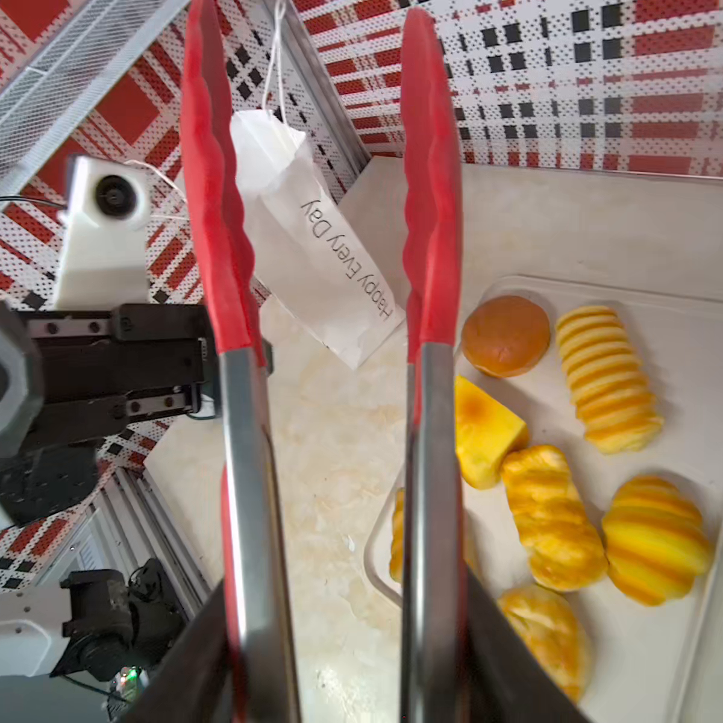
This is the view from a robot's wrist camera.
Input: Work out how far left or right the round brown bun @ <508, 325> is from the claw. [millimetres]
Output: Right 182 mm.
Input: Does the white paper bag @ <316, 267> appear on the left or right relative to the tool tip?
Output: Left.
Input: After going 190 mm forward, am I still short of the white paper bag @ <316, 267>? True or false?
Output: True.
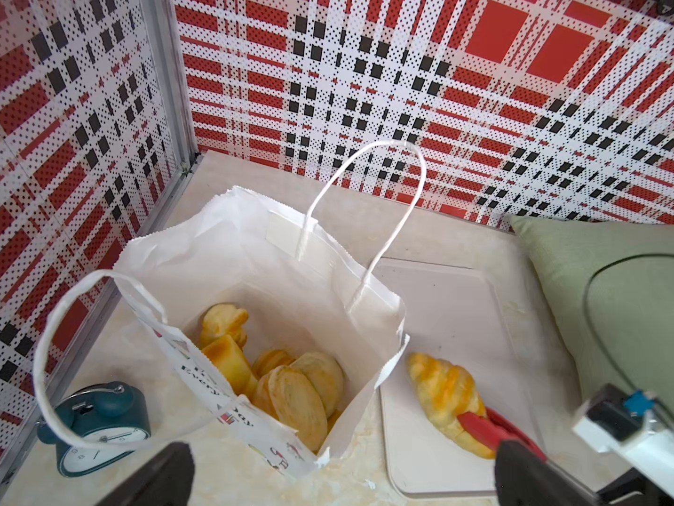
Input: Work out how far left or right the white paper bag @ <253, 254> is from the claw. [millimetres]
Output: Left 98 mm.
Input: Does the small teal alarm clock @ <103, 412> appear on the left or right relative to the tool tip?
Output: Left.
Input: After going 280 mm forward, am I still short of the small teal alarm clock @ <103, 412>? True or false?
Output: False.
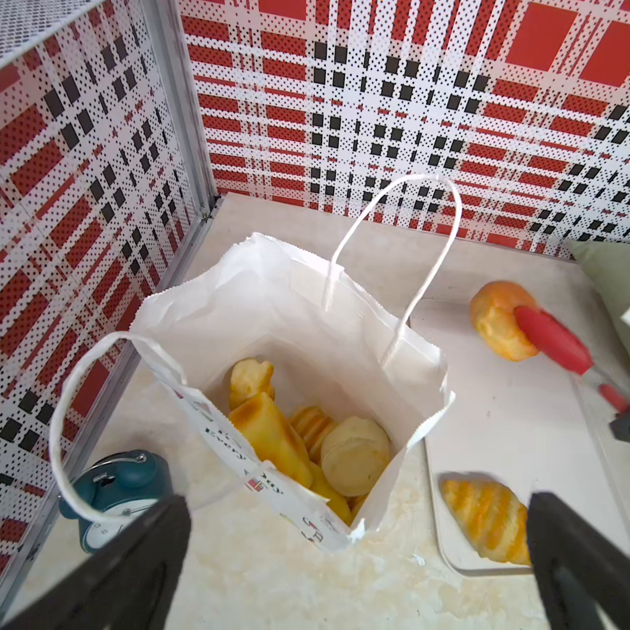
Input: Work out how far left or right the round brown bun @ <495, 303> is from the claw. [millimetres]
Output: Right 160 mm.
Input: Does the striped croissant @ <488, 510> appear on the left or right relative to the tool tip?
Output: Right.
Input: After going 500 mm forward, am I still short of the striped croissant @ <488, 510>? True or false?
Output: False.
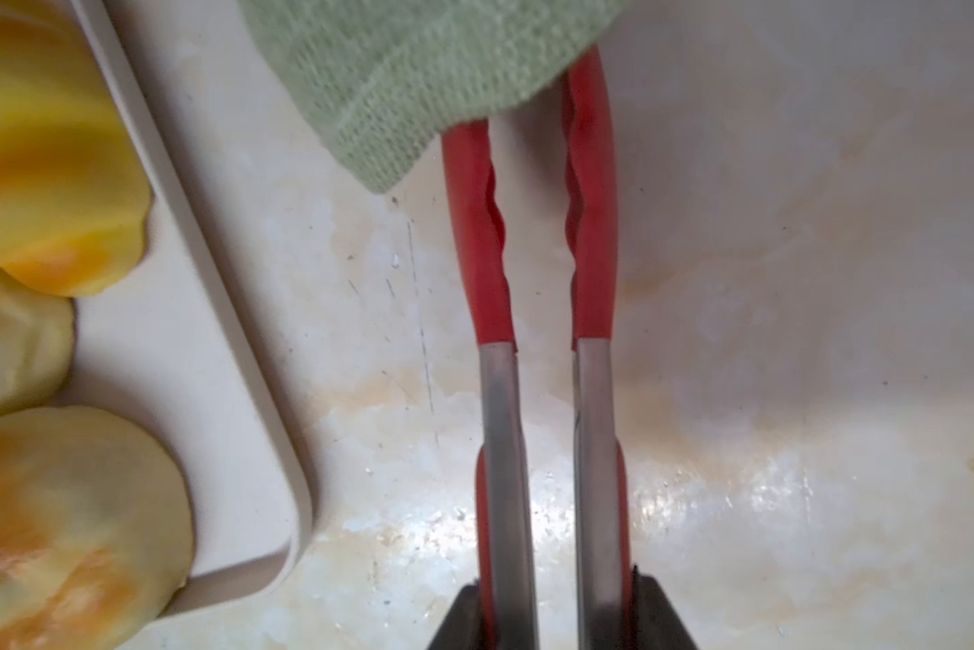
Input: Work out how far left or right the tray @ <163, 366> is from the claw. [millimetres]
Output: Left 144 mm.
Input: Does the croissant @ <45, 521> appear on the left or right relative to the tool tip?
Output: Left.
Input: After going 60 mm forward, am I still short of the tray @ <163, 366>? True or false?
Output: True.
